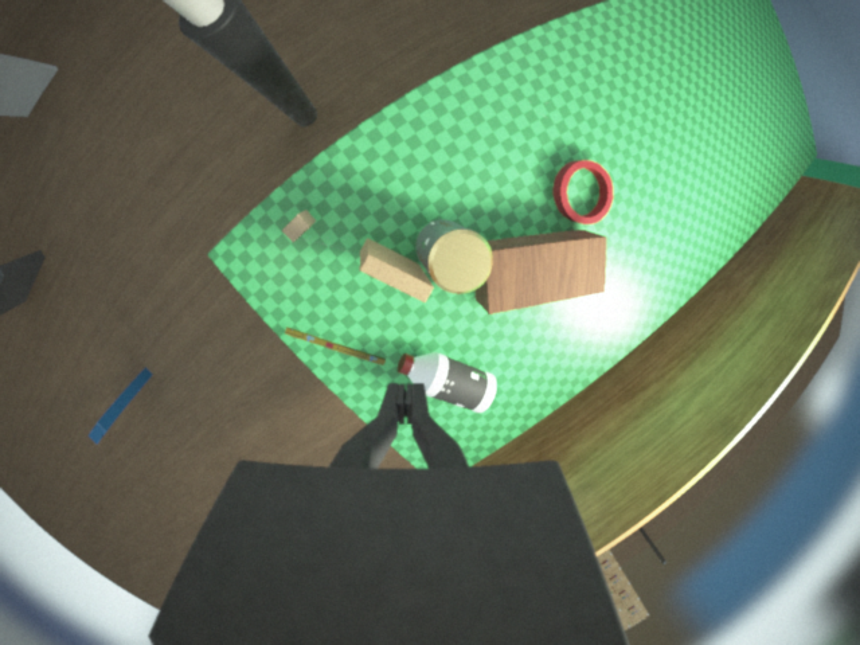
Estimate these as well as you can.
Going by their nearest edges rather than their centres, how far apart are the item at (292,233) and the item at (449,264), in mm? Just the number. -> 137
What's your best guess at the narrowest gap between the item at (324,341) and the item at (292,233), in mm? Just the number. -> 136
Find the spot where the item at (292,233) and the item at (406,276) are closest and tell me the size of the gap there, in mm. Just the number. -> 72
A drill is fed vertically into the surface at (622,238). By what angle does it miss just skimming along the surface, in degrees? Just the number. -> 90
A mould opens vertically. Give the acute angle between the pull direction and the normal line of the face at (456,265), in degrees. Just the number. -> 0
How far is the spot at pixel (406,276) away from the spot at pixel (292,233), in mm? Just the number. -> 145
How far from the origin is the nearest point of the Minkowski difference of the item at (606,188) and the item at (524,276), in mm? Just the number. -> 12
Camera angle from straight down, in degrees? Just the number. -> 25
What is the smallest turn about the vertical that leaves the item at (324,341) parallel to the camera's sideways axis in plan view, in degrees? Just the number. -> 24
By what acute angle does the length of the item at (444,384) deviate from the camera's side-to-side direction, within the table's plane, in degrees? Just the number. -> 28
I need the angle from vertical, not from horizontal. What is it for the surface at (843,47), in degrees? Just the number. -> 0
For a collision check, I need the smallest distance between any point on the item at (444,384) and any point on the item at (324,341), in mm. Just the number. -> 22
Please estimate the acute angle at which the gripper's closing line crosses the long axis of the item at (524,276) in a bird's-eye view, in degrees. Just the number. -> 6
